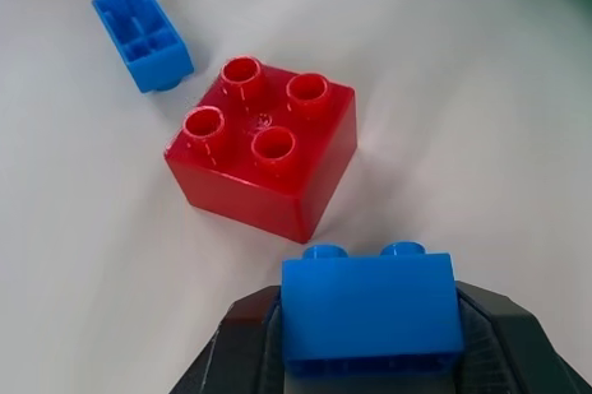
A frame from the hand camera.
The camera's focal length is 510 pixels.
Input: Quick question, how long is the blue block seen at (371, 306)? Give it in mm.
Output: Approximately 30mm.
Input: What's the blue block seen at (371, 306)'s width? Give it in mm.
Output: Approximately 21mm.
